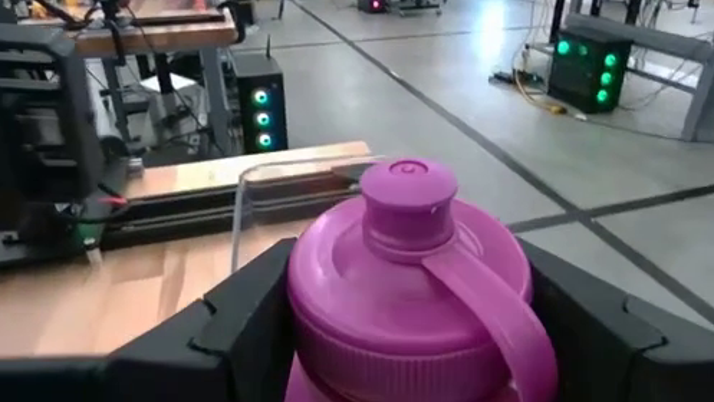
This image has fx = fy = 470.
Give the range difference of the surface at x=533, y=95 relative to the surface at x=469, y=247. 3.23 m
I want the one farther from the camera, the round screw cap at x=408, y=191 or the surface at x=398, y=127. the surface at x=398, y=127
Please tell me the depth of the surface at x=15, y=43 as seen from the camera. 0.13 m
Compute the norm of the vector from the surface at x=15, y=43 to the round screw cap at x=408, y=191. 0.13 m
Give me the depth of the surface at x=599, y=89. 2.95 m
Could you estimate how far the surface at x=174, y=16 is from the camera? 1.61 m
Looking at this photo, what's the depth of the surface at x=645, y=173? 2.34 m
